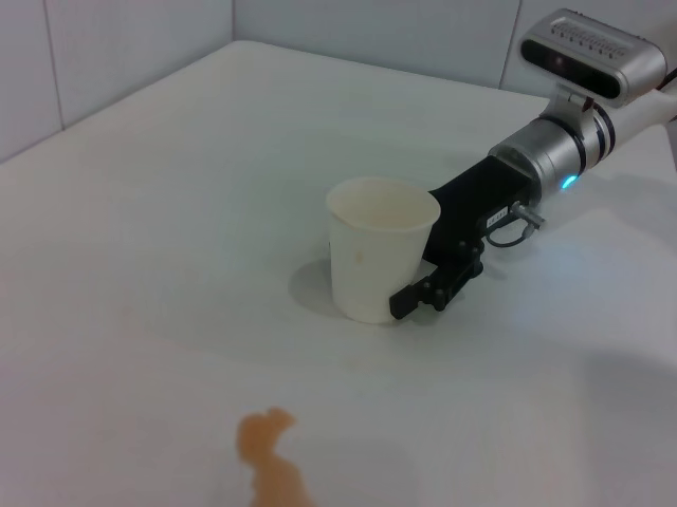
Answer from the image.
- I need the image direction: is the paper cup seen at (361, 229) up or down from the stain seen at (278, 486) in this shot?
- up
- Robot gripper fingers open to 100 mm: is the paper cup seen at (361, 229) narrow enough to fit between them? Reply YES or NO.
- YES
